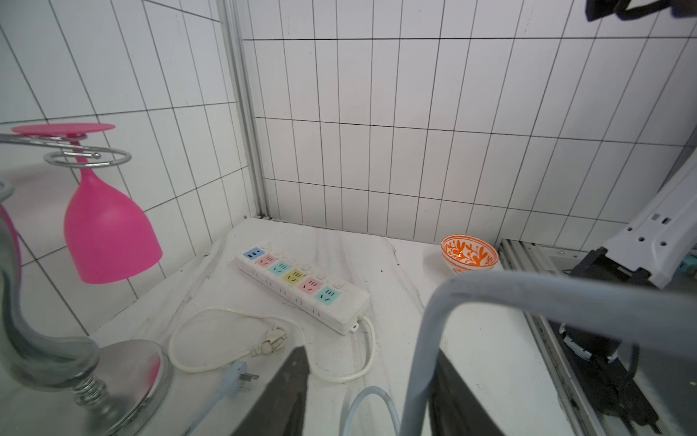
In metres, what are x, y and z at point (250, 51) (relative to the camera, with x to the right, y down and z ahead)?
(-0.264, -0.375, 0.584)

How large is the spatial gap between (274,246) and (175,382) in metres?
0.270

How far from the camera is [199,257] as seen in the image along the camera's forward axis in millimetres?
551

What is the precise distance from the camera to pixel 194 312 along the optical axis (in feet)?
1.376

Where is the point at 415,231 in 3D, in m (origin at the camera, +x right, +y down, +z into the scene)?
(0.156, 0.033, 0.691)

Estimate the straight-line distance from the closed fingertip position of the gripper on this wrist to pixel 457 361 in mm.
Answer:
341

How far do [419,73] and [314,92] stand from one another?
24.7 cm

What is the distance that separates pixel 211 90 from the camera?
0.545 m

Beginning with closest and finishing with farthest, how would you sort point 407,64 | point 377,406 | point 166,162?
point 377,406
point 166,162
point 407,64

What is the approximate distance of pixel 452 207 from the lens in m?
0.636

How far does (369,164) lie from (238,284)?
397mm

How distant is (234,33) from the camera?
559mm

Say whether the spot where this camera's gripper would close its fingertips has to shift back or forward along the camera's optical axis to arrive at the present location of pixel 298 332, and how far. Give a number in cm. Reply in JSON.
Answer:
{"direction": "forward", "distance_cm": 30.1}

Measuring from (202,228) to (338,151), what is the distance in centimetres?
37.1

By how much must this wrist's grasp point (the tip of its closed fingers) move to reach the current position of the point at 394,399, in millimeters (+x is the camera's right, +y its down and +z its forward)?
(44, 170, 225)

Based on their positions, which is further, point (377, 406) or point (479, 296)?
point (377, 406)

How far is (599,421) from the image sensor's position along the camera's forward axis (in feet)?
0.986

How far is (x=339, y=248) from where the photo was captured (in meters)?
0.597

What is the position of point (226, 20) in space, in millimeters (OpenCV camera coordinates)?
(-301, -416, 547)

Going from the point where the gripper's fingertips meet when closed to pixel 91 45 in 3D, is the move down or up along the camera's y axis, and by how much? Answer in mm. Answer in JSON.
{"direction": "up", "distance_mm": 282}

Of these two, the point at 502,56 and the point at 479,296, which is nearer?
the point at 479,296

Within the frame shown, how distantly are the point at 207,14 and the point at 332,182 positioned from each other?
0.427m

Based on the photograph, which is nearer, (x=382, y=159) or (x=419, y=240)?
(x=382, y=159)

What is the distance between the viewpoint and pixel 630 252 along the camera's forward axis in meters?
0.308

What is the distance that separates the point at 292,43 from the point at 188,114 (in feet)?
0.882

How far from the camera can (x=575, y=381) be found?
0.336 metres

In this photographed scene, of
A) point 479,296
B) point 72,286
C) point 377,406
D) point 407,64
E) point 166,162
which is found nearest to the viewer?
point 479,296
